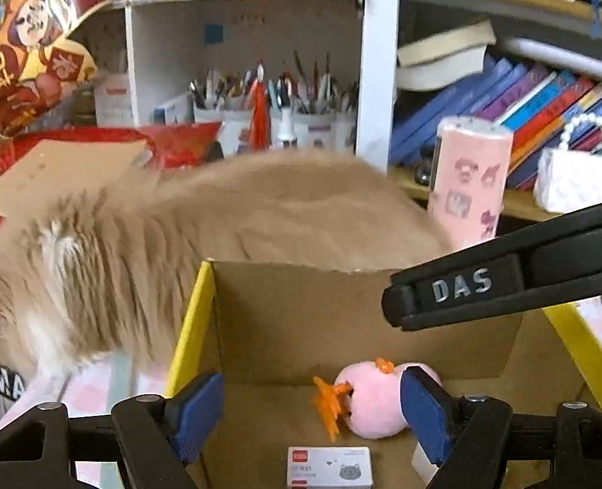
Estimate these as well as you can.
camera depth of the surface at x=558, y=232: 10.0 cm.
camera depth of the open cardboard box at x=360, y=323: 31.5 cm.
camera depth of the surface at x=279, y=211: 41.0 cm.
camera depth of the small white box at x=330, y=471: 26.3 cm.
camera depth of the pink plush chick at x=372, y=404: 28.3 cm.
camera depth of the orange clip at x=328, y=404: 29.5 cm.
